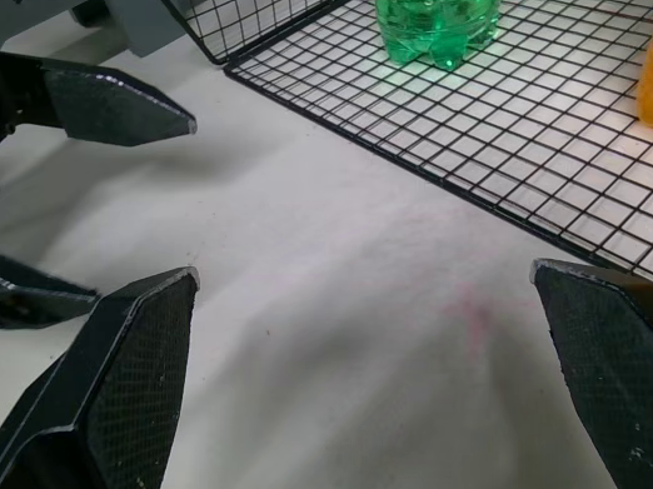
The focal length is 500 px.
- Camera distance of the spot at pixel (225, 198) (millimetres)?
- The depth is 210 millimetres.
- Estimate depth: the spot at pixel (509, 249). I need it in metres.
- Roughly 0.169 metres from the viewpoint.
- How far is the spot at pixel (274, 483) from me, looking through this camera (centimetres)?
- Approximately 12.9 centimetres.
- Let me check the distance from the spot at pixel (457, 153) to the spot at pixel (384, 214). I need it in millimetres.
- I'd say 44 millimetres.
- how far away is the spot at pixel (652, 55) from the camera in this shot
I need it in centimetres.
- Approximately 18.4 centimetres.
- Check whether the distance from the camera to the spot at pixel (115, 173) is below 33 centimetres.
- yes
